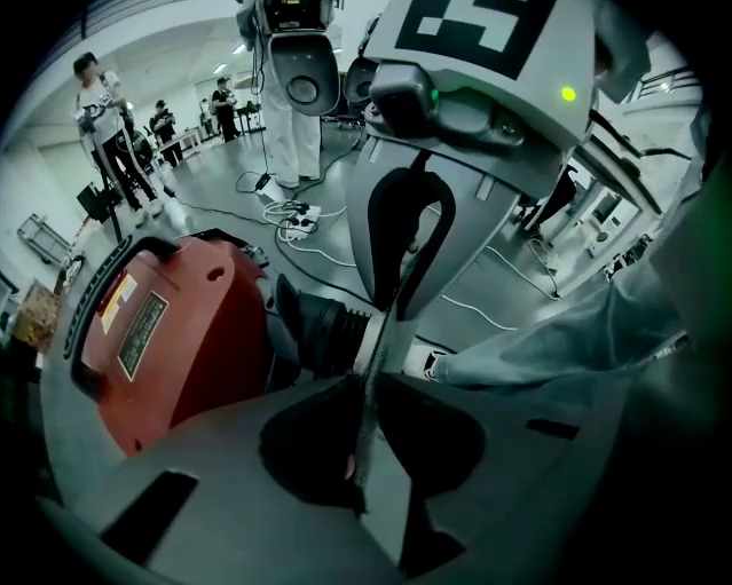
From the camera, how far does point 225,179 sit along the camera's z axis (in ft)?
3.559

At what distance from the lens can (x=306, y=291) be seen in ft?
2.010

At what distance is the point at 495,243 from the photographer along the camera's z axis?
2.955 feet

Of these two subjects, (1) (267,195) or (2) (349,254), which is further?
(1) (267,195)

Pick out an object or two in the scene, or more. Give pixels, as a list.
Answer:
- red vacuum cleaner (172, 331)

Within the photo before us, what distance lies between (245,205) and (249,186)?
12.11 inches

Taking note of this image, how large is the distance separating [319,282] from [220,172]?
1787mm

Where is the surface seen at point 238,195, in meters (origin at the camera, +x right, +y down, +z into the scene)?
(-0.876, -0.670, 0.932)

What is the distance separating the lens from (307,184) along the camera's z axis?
1.025m

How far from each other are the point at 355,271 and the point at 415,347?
360mm

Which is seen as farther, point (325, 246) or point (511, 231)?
point (511, 231)

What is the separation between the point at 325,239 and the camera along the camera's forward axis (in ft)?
2.483

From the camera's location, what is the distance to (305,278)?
2.104 feet

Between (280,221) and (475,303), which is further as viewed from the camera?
(280,221)

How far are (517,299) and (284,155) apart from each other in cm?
151.7

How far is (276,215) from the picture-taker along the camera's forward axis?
2.694ft

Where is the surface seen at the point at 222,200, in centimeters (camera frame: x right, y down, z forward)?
(-98.4, -62.8, 89.5)

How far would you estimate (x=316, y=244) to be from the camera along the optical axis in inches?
29.06
